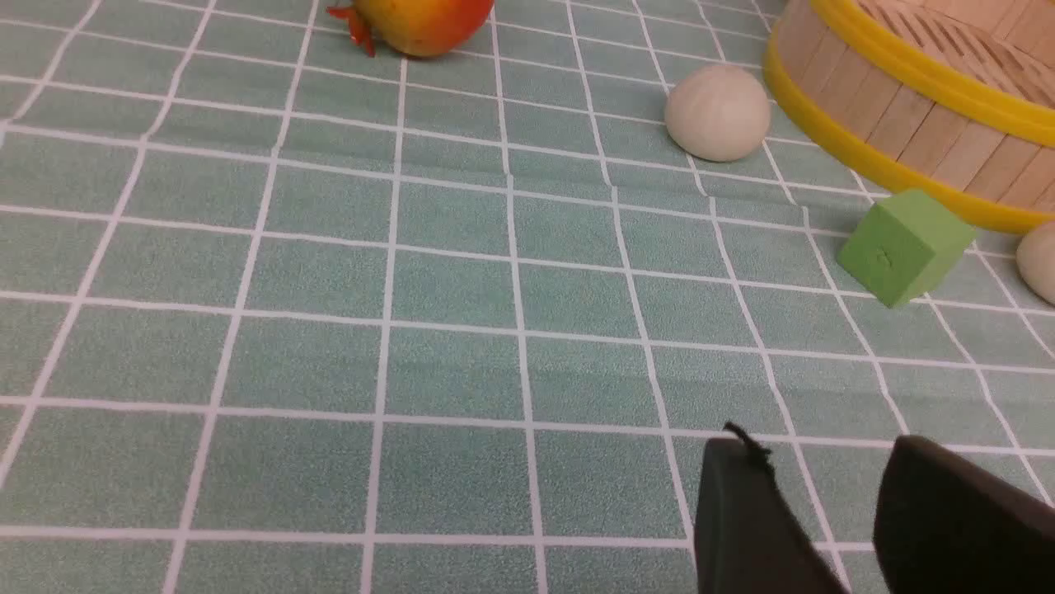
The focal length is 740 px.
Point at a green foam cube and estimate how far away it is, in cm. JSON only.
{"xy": [903, 245], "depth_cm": 31.3}
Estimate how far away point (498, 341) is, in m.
0.263
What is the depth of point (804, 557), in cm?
8.6
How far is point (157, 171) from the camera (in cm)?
28.1
